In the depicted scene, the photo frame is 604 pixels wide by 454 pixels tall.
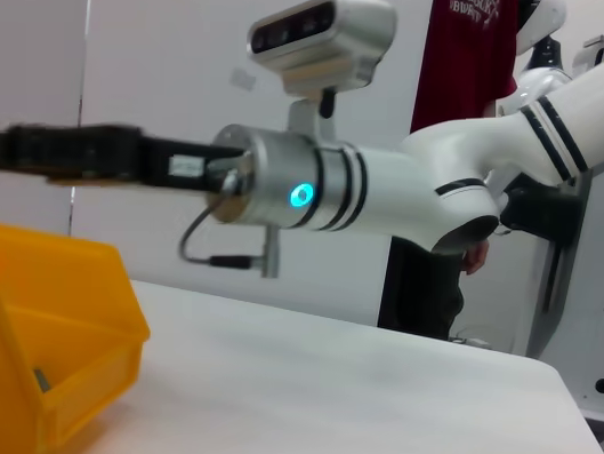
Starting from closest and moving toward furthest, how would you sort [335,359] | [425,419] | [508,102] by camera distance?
[425,419] → [335,359] → [508,102]

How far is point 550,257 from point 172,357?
1604 mm

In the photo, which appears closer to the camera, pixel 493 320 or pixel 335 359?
pixel 335 359

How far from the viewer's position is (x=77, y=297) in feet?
1.67

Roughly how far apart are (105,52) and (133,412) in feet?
1.60

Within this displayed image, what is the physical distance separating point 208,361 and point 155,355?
0.160 feet

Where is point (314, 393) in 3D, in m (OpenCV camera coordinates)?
(0.011, 0.144, 0.602)

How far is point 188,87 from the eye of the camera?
0.83 metres

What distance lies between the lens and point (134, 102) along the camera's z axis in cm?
84.4

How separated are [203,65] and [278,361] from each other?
1.229 ft

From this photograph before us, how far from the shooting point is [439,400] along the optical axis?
0.63 m

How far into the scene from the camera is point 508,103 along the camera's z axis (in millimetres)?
2009

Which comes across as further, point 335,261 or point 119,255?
point 335,261

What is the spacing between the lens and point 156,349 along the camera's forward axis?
0.65 meters

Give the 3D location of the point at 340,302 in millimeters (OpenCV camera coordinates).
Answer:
(47, 92, 853)

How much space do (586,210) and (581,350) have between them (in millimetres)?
397

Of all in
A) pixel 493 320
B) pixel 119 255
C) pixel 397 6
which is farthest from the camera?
pixel 493 320

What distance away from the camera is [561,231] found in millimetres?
1962

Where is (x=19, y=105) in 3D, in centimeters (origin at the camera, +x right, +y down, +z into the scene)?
(-31.4, -13.5, 77.0)

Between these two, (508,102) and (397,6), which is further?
(508,102)

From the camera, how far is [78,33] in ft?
2.70

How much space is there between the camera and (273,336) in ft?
2.39

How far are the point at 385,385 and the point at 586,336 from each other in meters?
1.54
